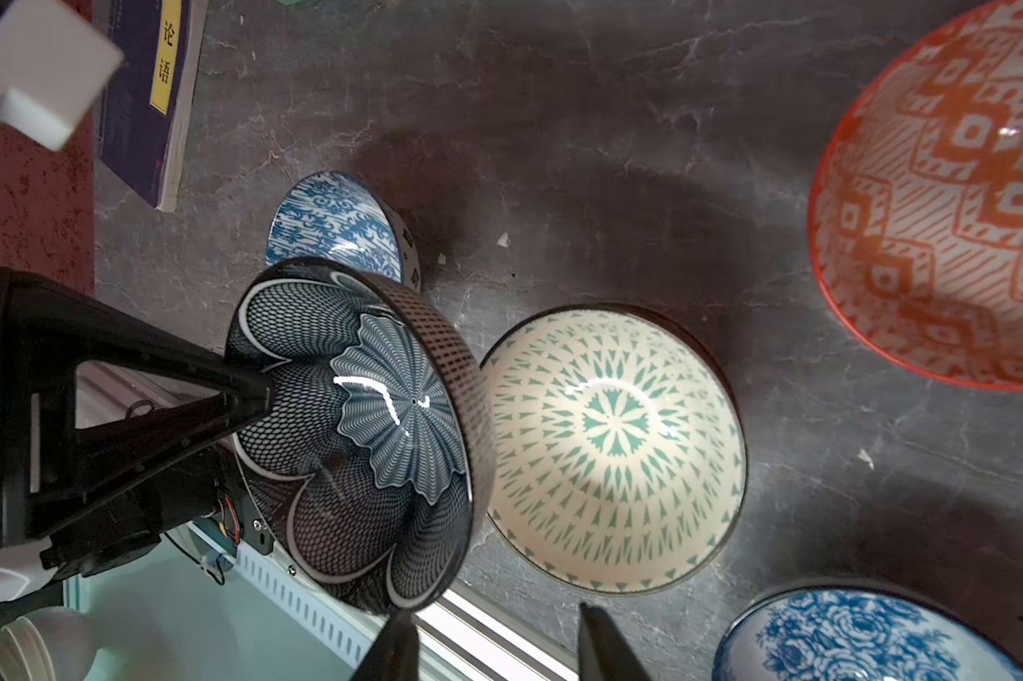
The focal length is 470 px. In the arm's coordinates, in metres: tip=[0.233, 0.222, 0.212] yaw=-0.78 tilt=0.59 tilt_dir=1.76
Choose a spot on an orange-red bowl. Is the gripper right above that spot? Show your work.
Orange-red bowl: at (1005, 183)
Spot straight below the gripper: (650, 437)
Gap right in the image ≈ 0.123 m
Gap up in the image ≈ 0.105 m
Image right, in the arm's axes = (cos(yaw), sin(yaw)) = (cos(-0.78), sin(-0.78)) = (0.711, -0.703)
Image up, in the arm's axes = (-sin(yaw), cos(yaw)) = (0.703, 0.711)
Move = gap right · image right + gap up · image up = 0.123 · (0.711, -0.703) + 0.105 · (0.703, 0.711) = (0.161, -0.012) m
Target = tip + move = (0.233, 0.222) + (0.161, -0.012) = (0.394, 0.210) m
Distance to move = √(0.161² + (-0.012)²) = 0.161 m
Lined up (within 0.02 m)? 0.161 ≥ 0.02, so no
